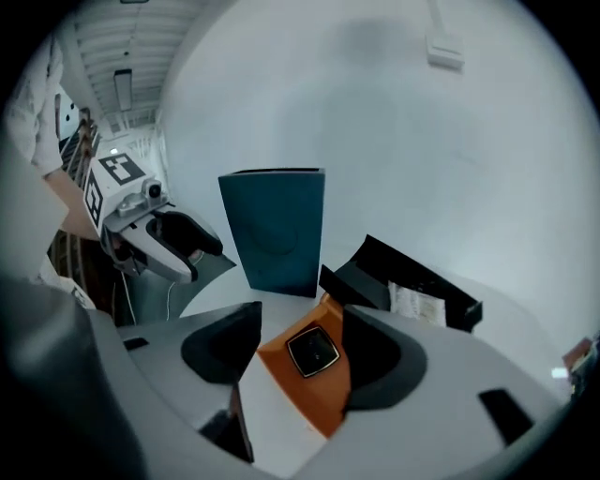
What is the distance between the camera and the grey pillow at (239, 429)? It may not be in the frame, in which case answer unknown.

unknown

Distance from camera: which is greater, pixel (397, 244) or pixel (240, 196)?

Pixel (397, 244).

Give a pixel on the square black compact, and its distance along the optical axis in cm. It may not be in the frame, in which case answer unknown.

(311, 352), 17.7 cm

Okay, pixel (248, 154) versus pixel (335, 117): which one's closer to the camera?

Pixel (335, 117).

